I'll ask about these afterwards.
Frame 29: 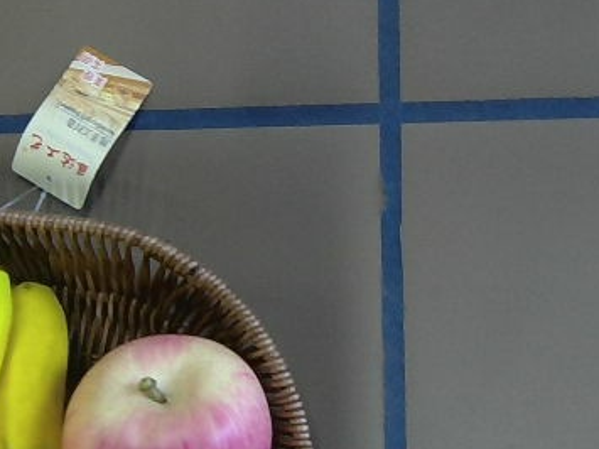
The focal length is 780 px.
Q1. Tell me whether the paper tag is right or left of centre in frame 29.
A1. left

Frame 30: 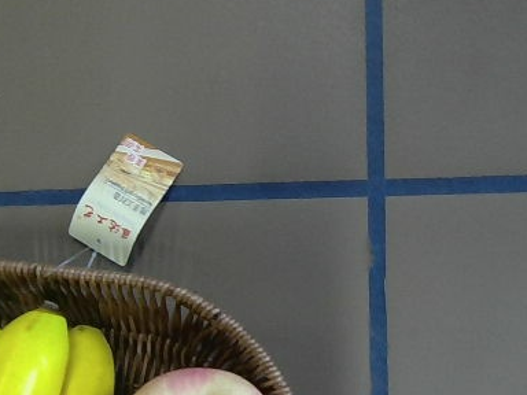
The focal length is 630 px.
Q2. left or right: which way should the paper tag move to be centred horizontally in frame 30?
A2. right

